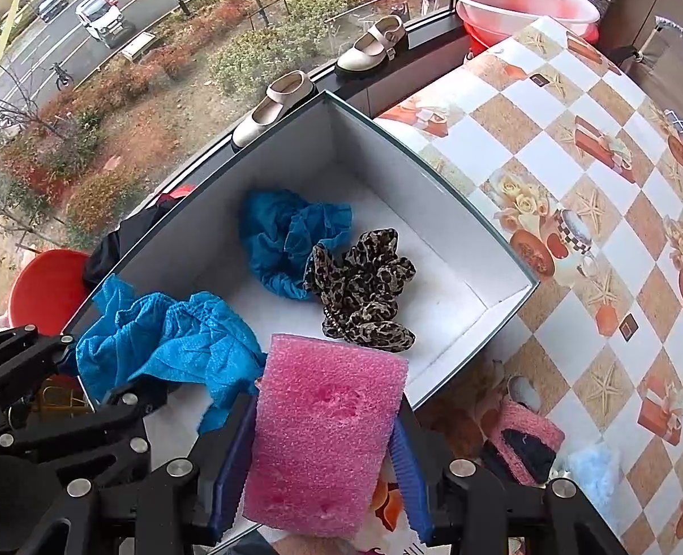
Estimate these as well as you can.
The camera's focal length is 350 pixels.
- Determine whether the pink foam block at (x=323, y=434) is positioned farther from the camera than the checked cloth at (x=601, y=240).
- nope
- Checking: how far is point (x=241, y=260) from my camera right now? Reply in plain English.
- 31.1 centimeters.
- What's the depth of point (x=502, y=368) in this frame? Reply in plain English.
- 26.8 centimeters from the camera.
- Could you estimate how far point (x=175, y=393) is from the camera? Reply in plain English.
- About 28.4 centimeters from the camera.
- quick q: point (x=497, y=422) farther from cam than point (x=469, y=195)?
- nope
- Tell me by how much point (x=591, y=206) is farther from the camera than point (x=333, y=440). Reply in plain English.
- Close to 19.7 centimeters.
